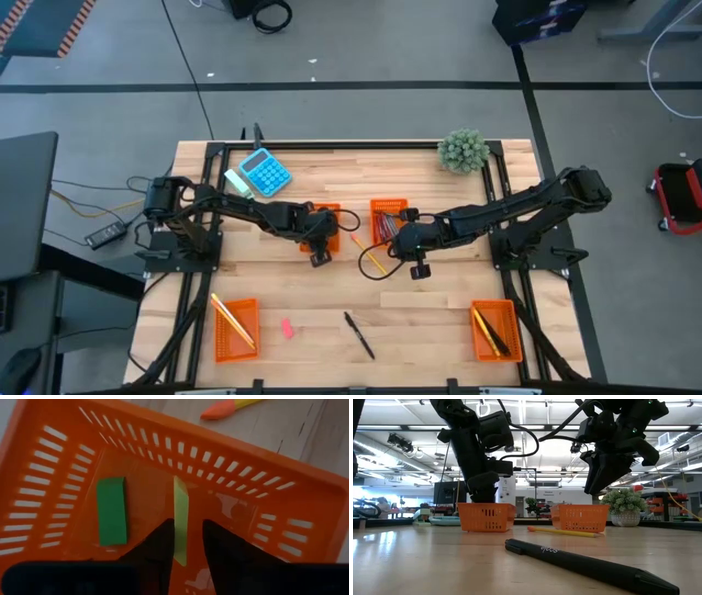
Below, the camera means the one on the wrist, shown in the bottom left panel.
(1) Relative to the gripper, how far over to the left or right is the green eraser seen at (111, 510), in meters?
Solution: left by 0.055
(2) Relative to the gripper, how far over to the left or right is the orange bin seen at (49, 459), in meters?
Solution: left by 0.083
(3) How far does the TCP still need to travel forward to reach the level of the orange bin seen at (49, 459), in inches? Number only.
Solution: 0.2
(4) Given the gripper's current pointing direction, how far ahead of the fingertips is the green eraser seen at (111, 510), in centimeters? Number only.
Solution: 1.7
